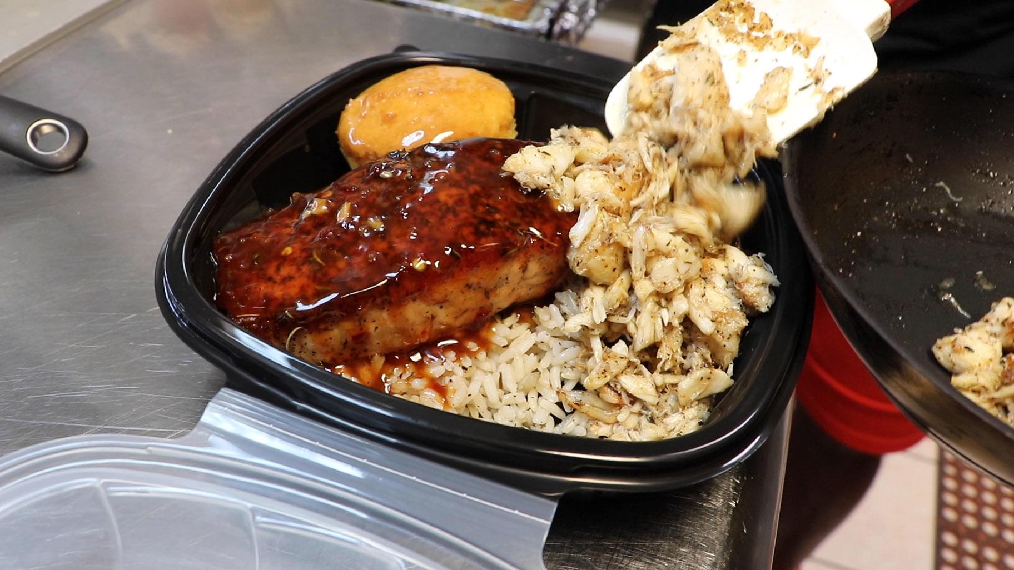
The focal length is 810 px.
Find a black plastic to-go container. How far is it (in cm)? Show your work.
Location: (444, 433)
Endpoints: (180, 215), (784, 403)
Span in the image = sqrt((784 - 180)^2 + (403 - 215)^2) = 633 px
Physical span ≈ 20.7 cm
Depth = focal length * physical span / span in the image = 810 * 20.7 / 633 = 26.5 cm
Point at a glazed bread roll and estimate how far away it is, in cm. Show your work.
Location: (425, 111)
Endpoints: (338, 128), (512, 95)
Span in the image = sqrt((512 - 338)^2 + (128 - 95)^2) = 177 px
Physical span ≈ 7.9 cm
Depth = focal length * physical span / span in the image = 810 * 7.9 / 177 = 36.2 cm
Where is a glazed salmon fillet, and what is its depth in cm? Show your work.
Location: (393, 255)
Endpoints: (217, 300), (573, 215)
Span in the image = sqrt((573 - 217)^2 + (300 - 215)^2) = 366 px
Physical span ≈ 13.3 cm
Depth = focal length * physical span / span in the image = 810 * 13.3 / 366 = 29.4 cm
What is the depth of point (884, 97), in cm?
32.9
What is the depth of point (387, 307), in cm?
28.8
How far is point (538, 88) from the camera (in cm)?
38.9
